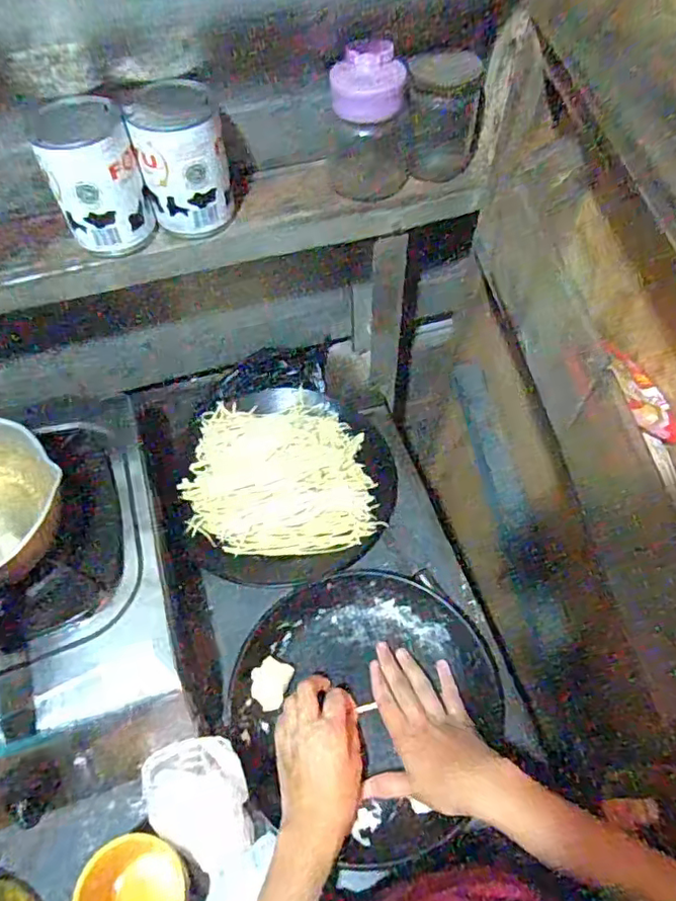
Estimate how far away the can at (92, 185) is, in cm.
49.6
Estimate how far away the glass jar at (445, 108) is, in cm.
54.0
